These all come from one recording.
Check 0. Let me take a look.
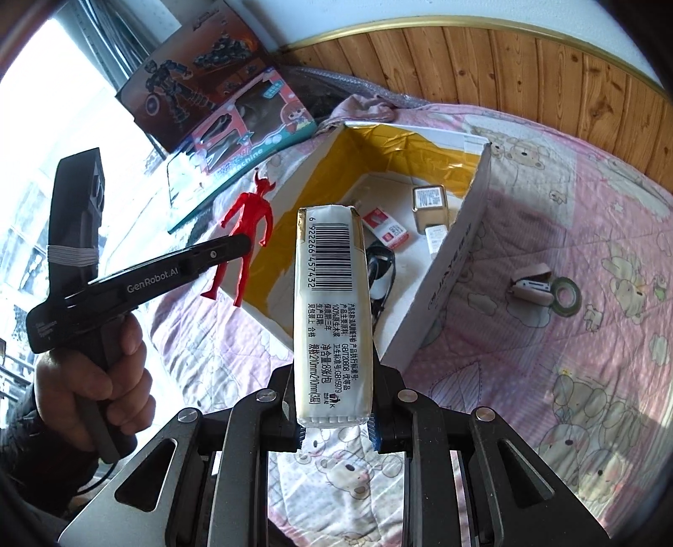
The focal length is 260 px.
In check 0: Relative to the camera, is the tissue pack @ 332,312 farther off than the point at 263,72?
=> no
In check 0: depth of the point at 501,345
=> 24.3cm
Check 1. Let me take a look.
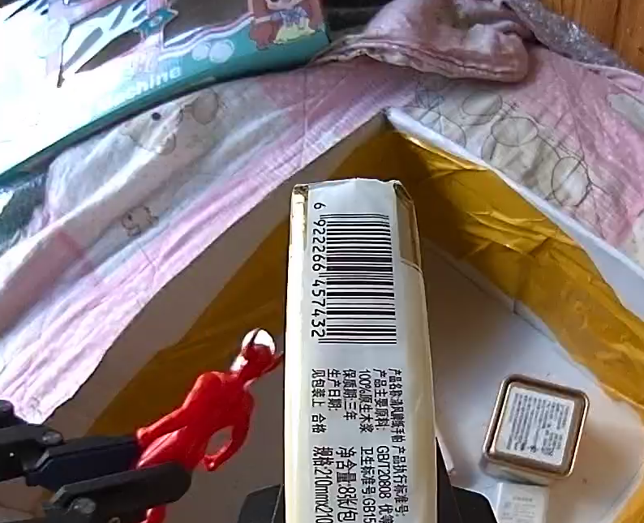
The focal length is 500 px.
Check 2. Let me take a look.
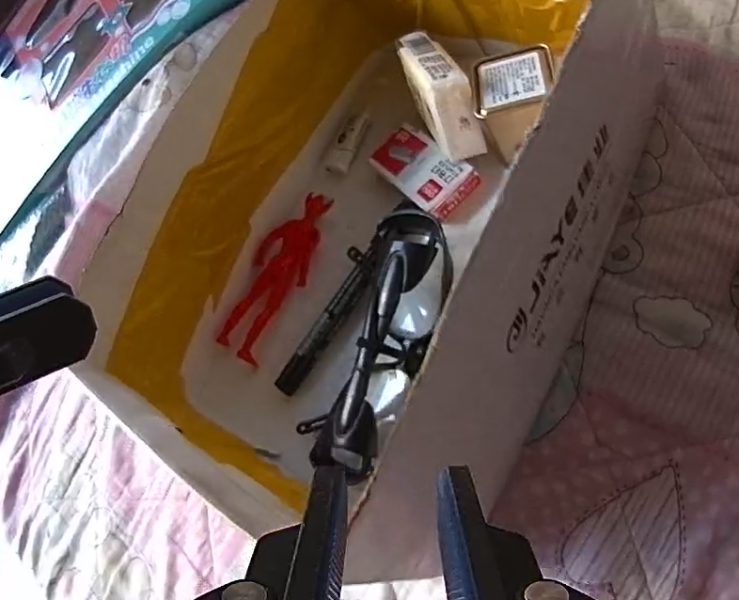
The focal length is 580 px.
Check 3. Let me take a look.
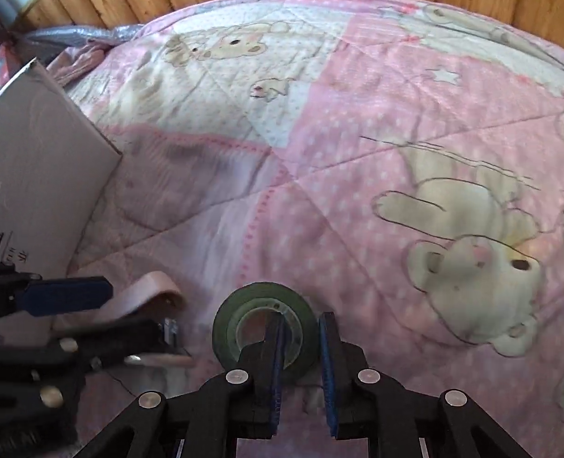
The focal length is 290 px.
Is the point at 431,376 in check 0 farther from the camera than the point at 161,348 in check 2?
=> no
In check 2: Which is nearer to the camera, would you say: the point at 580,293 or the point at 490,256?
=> the point at 490,256
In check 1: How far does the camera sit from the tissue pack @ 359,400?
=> 7.5cm
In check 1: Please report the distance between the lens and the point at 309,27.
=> 40.7cm
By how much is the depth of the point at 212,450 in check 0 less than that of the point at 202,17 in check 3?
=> 23.6cm
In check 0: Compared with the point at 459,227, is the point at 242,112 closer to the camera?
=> no
